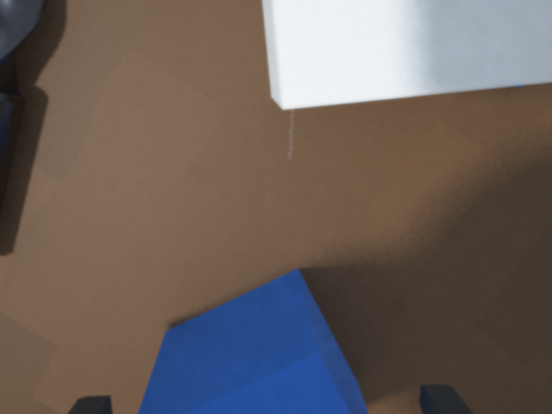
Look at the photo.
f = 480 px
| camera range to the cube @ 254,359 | 9 cm |
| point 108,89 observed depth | 11 cm |
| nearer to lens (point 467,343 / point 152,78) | point 152,78 |
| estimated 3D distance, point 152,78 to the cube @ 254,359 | 6 cm |
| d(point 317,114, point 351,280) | 4 cm |
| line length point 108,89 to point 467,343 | 11 cm |
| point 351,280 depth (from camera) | 12 cm |
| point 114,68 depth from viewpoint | 10 cm |
